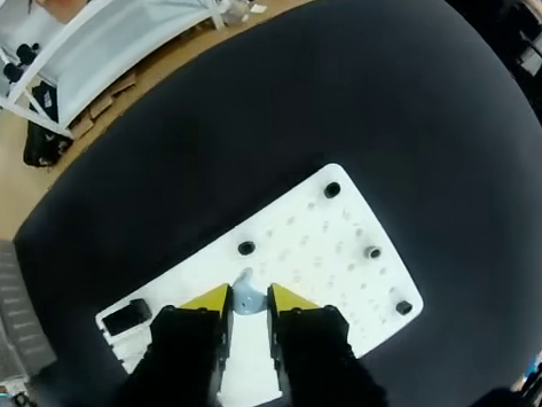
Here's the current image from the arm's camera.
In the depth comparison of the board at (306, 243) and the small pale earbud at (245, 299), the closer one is the small pale earbud.
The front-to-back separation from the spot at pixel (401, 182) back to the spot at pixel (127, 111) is 3.5 centimetres.
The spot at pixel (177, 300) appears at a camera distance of 19.2 centimetres.
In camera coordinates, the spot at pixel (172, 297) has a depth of 19.2 centimetres.
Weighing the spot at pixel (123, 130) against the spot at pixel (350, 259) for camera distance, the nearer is the spot at pixel (350, 259).
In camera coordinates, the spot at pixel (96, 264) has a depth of 20.7 centimetres.
